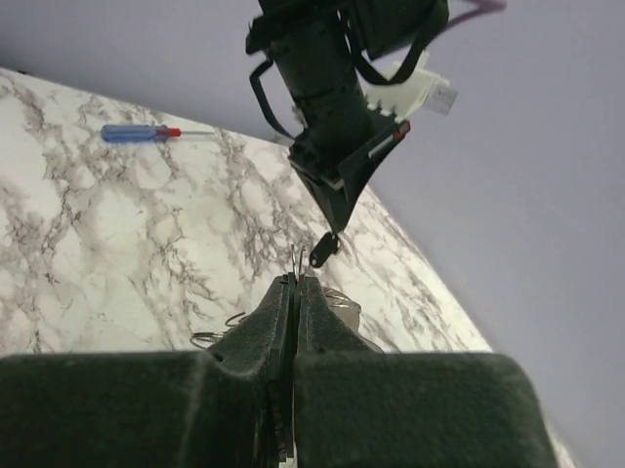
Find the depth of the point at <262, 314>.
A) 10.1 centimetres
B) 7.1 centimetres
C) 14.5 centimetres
A) 10.1 centimetres

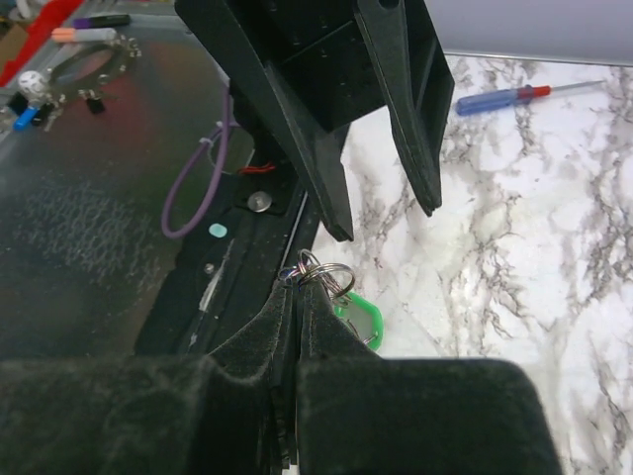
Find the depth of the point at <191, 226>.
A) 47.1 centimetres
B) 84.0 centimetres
A) 47.1 centimetres

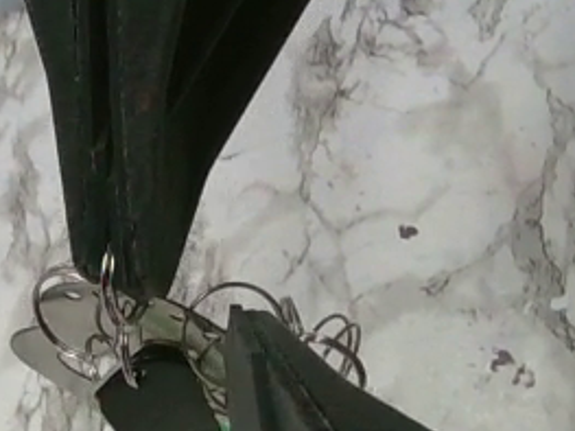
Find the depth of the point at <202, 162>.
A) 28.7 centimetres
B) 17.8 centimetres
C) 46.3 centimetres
B) 17.8 centimetres

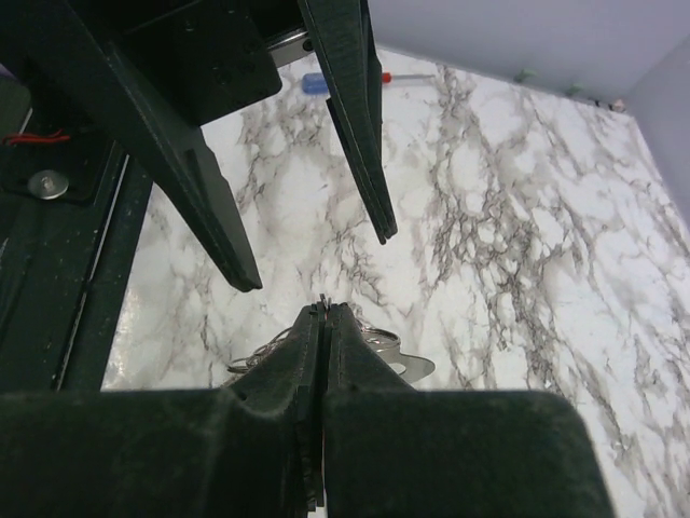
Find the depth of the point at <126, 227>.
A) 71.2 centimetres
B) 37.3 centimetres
B) 37.3 centimetres

